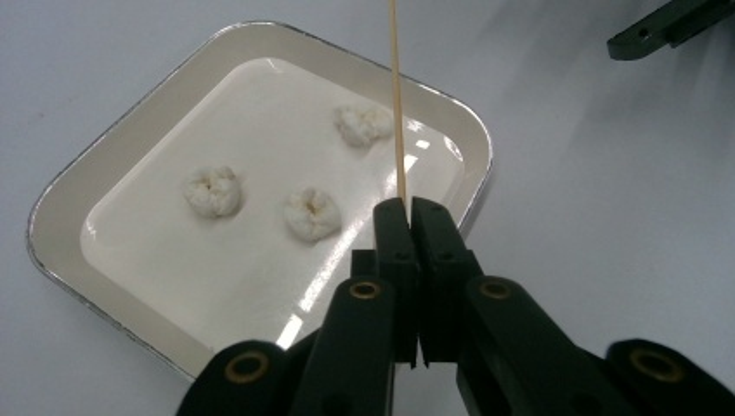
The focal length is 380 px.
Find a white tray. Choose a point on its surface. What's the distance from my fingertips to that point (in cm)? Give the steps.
Where the fingertips would meet: at (399, 233), depth ≈ 11.4 cm
White tray: at (203, 283), depth ≈ 15.1 cm
Forward = object depth - fingertip depth = 15.1 - 11.4 = 3.7 cm
Right of the fingertips ≈ -7.6 cm
Down from the fingertips ≈ 2.3 cm
Distance = √(forward² + right² + down²) = √(3.7² + (-7.6)² + 2.3²) = 8.8 cm
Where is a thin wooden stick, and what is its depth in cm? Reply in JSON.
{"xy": [394, 25], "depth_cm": 21.4}
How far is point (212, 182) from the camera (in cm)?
15.8
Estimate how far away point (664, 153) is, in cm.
18.3
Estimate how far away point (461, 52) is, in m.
0.212
